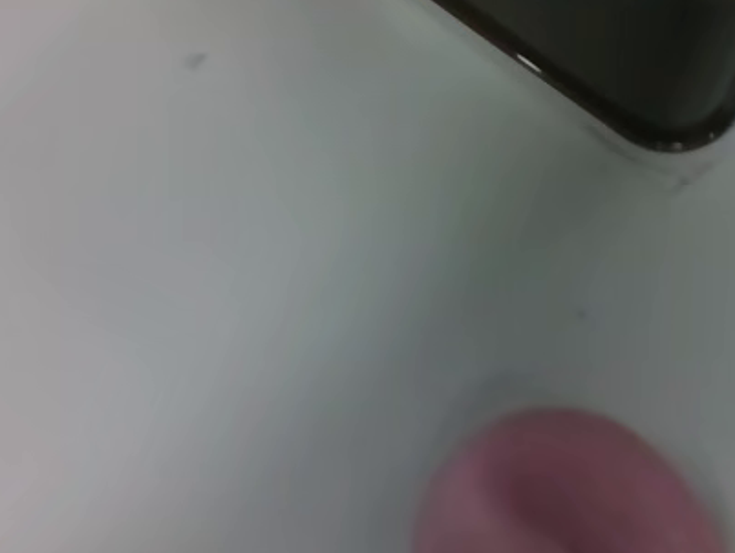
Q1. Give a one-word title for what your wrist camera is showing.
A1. Tabletop

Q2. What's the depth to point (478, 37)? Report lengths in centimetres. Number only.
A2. 29

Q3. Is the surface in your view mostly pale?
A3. Yes, mostly pale.

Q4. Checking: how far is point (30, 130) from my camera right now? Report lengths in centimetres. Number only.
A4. 31

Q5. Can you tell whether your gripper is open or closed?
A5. No, can't tell from this view.

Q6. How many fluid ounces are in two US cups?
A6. Two US cups equal 16 US fluid ounces.

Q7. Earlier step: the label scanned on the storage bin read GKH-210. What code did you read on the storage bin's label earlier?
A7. The storage bin's label read GKH-210.

